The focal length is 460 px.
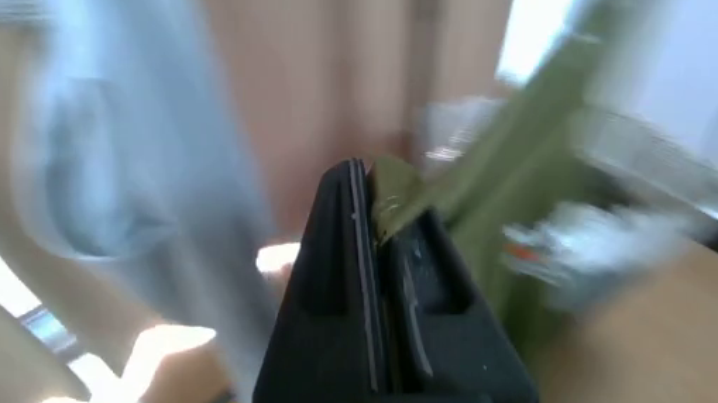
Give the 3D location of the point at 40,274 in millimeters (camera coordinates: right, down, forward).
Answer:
(-523, 119, 720)

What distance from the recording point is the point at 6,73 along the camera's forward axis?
0.534 m

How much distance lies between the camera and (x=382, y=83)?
101.3cm

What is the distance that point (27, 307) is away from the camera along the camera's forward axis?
74.3cm

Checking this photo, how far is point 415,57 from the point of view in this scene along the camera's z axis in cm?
102.7

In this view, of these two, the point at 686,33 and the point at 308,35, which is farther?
the point at 686,33

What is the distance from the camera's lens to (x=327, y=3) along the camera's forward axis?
0.805m

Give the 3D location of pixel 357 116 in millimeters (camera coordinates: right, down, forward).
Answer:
(-6, -190, 1023)

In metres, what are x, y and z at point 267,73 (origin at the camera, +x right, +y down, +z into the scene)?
(-0.166, -0.229, 0.815)

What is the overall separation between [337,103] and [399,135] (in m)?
0.250

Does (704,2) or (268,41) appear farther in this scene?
(704,2)

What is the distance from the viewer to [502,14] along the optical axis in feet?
3.731

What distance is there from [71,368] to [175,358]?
20.3cm

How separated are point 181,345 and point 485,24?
3.403ft

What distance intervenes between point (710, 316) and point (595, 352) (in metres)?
0.308

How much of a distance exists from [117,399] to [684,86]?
1459 millimetres

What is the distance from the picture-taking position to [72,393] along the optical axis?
36.16 inches

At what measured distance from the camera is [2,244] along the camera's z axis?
0.652 meters

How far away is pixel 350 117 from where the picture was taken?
101.3 centimetres

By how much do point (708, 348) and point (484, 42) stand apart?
85.9 centimetres
